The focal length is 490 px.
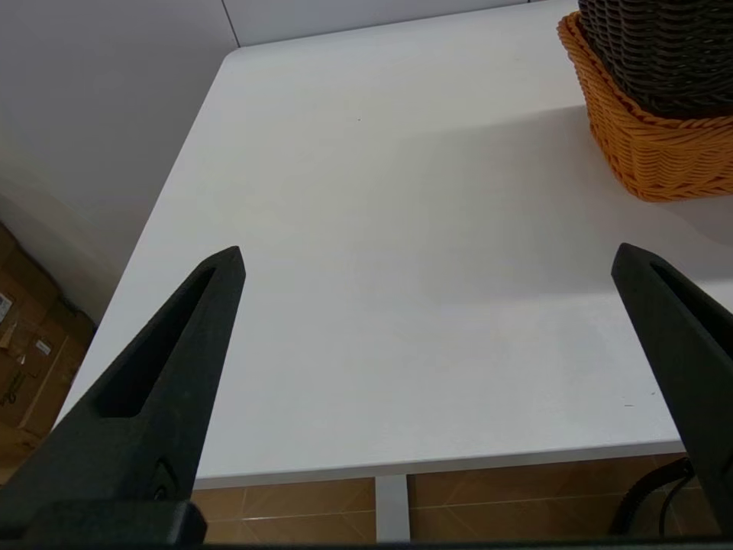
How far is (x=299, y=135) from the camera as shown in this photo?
1.686 feet

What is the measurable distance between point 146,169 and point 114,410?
84.4cm

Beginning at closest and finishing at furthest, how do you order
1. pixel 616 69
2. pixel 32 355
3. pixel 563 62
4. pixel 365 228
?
pixel 616 69
pixel 365 228
pixel 563 62
pixel 32 355

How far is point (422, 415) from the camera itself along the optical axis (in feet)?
0.953

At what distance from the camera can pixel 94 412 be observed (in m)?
0.076

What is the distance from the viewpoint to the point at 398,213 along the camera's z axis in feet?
1.346

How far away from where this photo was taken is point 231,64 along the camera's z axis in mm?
652

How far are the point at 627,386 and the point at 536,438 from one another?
64 millimetres

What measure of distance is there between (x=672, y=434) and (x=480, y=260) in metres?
0.166

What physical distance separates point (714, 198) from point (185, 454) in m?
0.415

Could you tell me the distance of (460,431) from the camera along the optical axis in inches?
10.97

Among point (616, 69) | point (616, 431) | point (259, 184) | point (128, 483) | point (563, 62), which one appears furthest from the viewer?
point (563, 62)

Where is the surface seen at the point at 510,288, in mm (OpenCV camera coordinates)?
(101, 9, 340)

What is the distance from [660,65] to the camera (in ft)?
0.989

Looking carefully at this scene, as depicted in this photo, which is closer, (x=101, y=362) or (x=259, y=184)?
(x=101, y=362)

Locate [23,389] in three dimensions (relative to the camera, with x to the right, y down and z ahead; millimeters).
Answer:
(-678, 228, 1013)

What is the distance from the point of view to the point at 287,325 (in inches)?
13.91

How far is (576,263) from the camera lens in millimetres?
342

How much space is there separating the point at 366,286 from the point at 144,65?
0.546 m

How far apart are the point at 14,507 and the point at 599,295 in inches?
12.92

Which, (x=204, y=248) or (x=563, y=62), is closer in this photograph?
(x=204, y=248)

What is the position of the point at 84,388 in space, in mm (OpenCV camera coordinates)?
(-187, 75, 337)

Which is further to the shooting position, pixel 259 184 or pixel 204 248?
pixel 259 184
